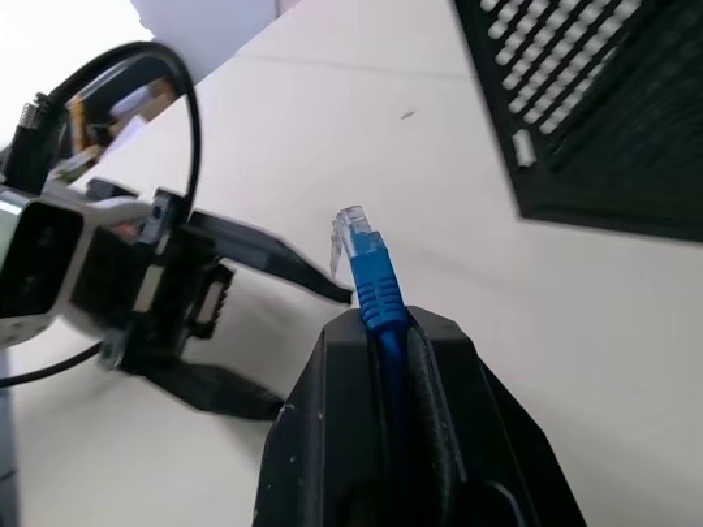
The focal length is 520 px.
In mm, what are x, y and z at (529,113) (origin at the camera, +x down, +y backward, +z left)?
(-59, -207, -70)

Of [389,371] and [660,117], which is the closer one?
[389,371]

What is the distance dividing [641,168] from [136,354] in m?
0.213

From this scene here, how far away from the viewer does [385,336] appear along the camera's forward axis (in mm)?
84

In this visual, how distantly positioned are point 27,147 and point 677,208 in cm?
24.0

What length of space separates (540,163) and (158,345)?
0.180 metres

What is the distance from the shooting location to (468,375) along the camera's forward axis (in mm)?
69

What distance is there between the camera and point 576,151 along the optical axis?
0.213m

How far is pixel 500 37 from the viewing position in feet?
0.588

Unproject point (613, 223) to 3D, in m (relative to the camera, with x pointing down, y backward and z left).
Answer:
(-0.017, -0.222, -0.111)

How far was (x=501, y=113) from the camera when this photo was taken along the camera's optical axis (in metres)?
0.210

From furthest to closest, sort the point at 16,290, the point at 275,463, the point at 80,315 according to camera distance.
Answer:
1. the point at 80,315
2. the point at 16,290
3. the point at 275,463

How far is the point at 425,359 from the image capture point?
73 mm

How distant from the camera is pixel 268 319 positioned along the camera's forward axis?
276mm

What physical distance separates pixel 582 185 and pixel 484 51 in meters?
0.077

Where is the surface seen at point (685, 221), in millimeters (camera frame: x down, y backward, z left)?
(-16, -209, -133)

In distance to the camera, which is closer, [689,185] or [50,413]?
[689,185]

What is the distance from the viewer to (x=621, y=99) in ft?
0.606

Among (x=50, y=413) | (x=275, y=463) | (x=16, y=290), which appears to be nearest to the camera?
(x=275, y=463)

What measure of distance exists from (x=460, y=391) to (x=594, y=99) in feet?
0.531

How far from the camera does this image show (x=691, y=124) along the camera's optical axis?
0.179 m

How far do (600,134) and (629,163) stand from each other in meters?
0.017

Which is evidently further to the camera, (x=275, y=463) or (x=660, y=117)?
(x=660, y=117)
